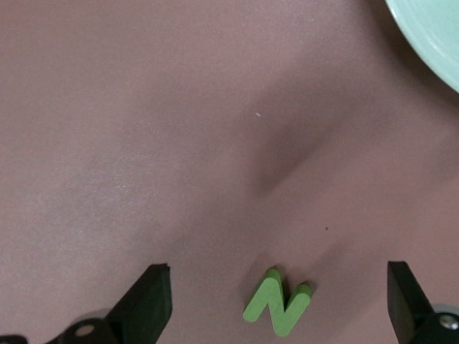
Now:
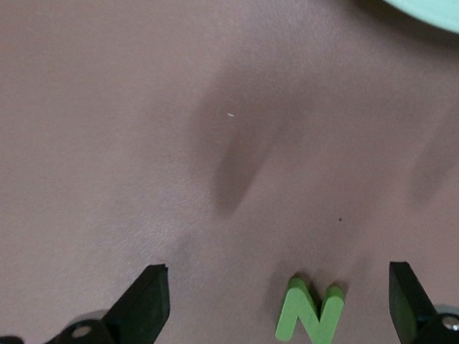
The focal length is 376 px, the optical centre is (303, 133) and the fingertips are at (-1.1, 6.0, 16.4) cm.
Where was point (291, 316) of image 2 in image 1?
[262, 301]
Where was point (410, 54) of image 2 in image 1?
[425, 105]
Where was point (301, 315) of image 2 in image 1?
[270, 302]
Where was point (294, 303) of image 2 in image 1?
[267, 291]
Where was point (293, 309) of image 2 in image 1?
[264, 296]
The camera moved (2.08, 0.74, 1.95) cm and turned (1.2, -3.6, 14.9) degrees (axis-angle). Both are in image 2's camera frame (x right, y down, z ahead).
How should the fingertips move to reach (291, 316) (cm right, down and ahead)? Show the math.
Match in image 1: (262, 301)
Lens distortion: small
With the camera's turn undone = (262, 301) rotated by (-1.2, 3.6, -14.9) degrees = (331, 312)
Disparity in x = 331 − 291 = 40 px
Pixels from centre = 331 − 303 = 28 px
Depth = (focal length × move right − pixels from centre × move ahead) / disparity = (376 × 2.08 − 28 × 1.95) / 40 = (782.08 − 54.6) / 40 = 727.48 / 40 = 18.2 cm
Right of the camera = (x − centre x) × depth / focal length = (291 − 303) × 18.2 / 376 = -0.6 cm
Down from the camera = (y − centre y) × depth / focal length = (316 − 133) × 18.2 / 376 = 8.9 cm
Offset = (right, down, depth) − fingertips = (-0.6, 8.9, 18.2) − (-1.1, 6.0, 16.4) = (0.5, 2.9, 1.8) cm
Between the fingers? no
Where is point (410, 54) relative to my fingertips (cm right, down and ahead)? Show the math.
Match in image 1: (425, 105)
Lens distortion: small
With the camera's turn undone = (425, 105) rotated by (-1.2, 3.6, -14.9) degrees = (440, 78)
Disparity in x = 440 − 410 = 30 px
Pixels from centre = 440 − 303 = 137 px
Depth = (focal length × move right − pixels from centre × move ahead) / disparity = (376 × 2.08 − 137 × 1.95) / 30 = (782.08 − 267.15) / 30 = 514.93 / 30 = 17.2 cm
Right of the camera = (x − centre x) × depth / focal length = (410 − 303) × 17.2 / 376 = 4.9 cm
Down from the camera = (y − centre y) × depth / focal length = (54 − 133) × 17.2 / 376 = -3.6 cm
Offset = (right, down, depth) − fingertips = (4.9, -3.6, 17.2) − (-1.1, 6.0, 16.4) = (6.0, -9.6, 0.8) cm
Between the fingers? no
